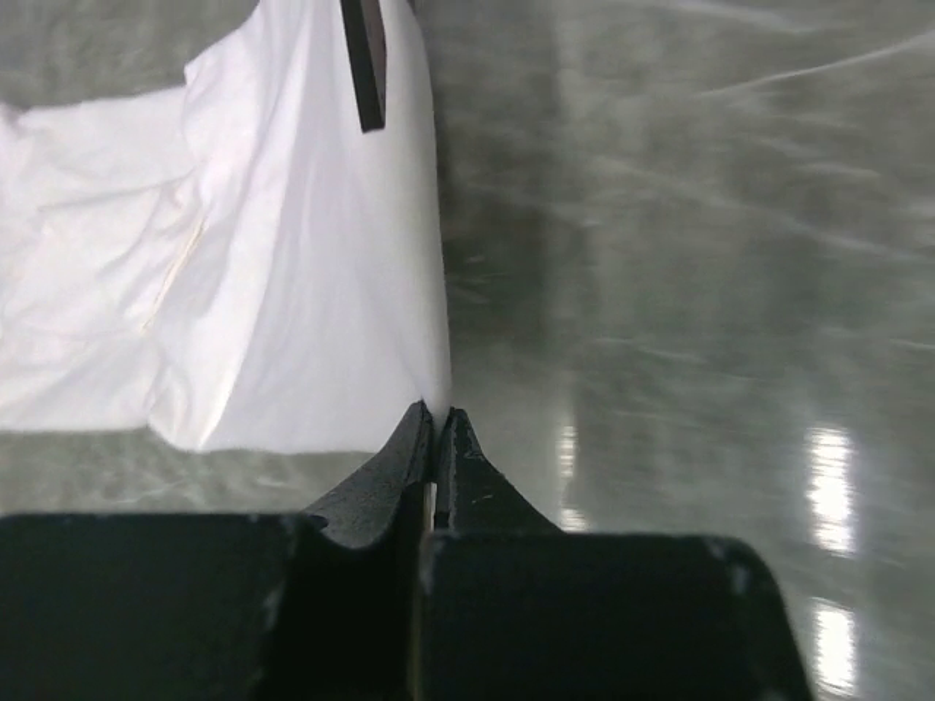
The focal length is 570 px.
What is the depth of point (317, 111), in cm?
29.6
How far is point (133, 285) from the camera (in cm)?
34.2
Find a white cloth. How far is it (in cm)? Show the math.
Location: (222, 254)
Endpoints: (224, 40), (224, 447)
Apparent size = 447 - 40 = 407 px
Actual size ≈ 23.2 cm
Depth = focal length · actual size / apparent size = 570 · 23.2 / 407 = 32.5 cm
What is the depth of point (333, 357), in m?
0.30
